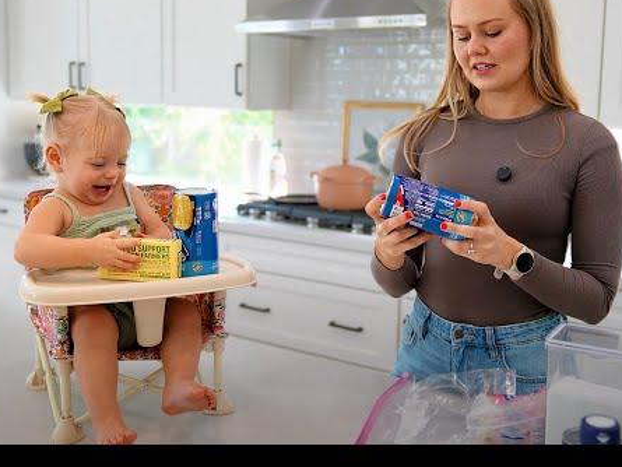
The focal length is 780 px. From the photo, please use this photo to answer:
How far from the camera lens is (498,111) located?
1242 millimetres

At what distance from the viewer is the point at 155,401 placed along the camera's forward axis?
1.31 meters

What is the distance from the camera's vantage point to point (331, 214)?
2995 millimetres

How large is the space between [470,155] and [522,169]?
3.4 inches

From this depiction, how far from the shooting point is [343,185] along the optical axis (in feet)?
9.92

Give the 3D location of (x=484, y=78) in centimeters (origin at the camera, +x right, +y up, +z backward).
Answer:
(26, 24, -117)

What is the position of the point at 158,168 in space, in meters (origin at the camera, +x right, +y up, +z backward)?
(-0.84, 0.36, -4.30)

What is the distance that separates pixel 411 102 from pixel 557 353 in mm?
2528

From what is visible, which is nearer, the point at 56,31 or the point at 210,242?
the point at 210,242

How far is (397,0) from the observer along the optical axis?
2.85 meters

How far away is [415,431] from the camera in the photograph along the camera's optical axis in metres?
0.93

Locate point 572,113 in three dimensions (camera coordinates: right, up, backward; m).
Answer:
(0.41, 0.19, -1.20)

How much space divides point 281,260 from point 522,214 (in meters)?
1.91

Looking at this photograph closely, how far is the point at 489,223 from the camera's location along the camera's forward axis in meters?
1.04

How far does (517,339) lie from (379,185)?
220 cm

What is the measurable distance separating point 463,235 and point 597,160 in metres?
0.28

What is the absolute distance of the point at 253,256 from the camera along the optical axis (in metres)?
3.09

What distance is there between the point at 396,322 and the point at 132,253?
176 centimetres

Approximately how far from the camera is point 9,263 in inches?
153

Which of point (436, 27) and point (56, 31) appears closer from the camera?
point (436, 27)

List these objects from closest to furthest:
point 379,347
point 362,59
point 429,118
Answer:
point 429,118, point 379,347, point 362,59

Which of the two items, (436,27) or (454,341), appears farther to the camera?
(436,27)

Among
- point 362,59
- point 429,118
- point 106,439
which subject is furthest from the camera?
point 362,59
